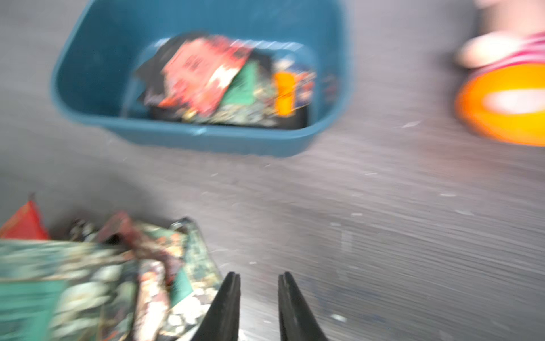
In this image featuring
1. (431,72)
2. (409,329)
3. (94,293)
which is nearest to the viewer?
(94,293)

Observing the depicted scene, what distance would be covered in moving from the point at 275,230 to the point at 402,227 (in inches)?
4.44

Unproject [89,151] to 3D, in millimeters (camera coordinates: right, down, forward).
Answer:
(-193, -21, 210)

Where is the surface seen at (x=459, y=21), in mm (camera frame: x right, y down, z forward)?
(240, -173, 235)

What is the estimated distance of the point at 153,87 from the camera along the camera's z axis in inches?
6.95

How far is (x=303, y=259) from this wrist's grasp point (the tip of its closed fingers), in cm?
8.1

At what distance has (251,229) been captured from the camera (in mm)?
176

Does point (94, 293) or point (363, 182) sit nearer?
point (94, 293)

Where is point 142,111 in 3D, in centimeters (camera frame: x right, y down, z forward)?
(-13.7, -6.3, 21.4)

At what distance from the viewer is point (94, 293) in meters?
0.124

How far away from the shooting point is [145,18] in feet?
0.709

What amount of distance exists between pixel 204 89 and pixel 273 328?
19.5cm

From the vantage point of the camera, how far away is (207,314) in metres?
0.069

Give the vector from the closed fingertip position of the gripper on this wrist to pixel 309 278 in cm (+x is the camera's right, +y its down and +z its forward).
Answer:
(3.7, 3.4, 6.6)

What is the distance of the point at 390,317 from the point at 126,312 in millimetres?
199

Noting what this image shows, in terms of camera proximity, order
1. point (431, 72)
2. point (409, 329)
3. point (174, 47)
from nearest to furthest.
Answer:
point (409, 329), point (174, 47), point (431, 72)

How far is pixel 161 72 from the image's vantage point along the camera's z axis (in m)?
0.176

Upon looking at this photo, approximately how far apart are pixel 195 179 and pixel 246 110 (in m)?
0.082

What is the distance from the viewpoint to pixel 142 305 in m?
0.145

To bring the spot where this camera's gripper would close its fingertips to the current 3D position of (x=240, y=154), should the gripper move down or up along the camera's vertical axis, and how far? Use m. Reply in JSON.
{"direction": "up", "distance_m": 0.067}

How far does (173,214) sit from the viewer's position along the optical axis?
0.605 ft

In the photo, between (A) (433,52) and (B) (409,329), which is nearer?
(B) (409,329)

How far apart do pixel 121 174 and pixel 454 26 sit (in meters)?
0.419

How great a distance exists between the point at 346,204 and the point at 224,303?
0.140 m

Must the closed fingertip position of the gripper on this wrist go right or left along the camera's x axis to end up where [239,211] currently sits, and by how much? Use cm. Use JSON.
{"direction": "left", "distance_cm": 2.5}

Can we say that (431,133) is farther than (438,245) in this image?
Yes

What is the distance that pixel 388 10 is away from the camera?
247mm
